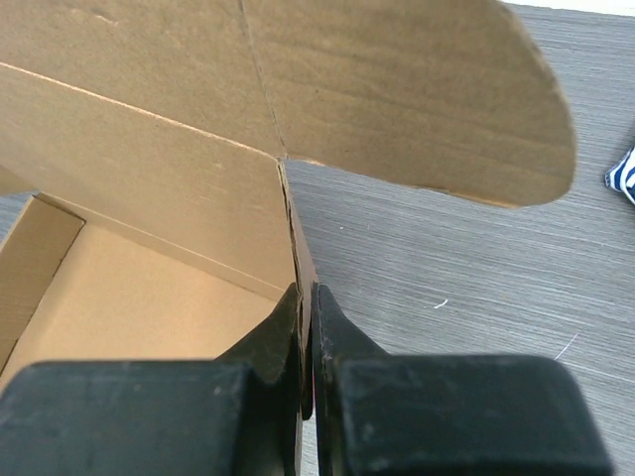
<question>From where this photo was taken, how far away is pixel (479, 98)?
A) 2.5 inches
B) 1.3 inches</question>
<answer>A</answer>
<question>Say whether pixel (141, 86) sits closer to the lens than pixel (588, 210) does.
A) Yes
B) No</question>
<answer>A</answer>
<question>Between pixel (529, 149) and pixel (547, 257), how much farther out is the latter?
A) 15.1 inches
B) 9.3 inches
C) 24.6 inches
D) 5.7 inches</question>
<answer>B</answer>
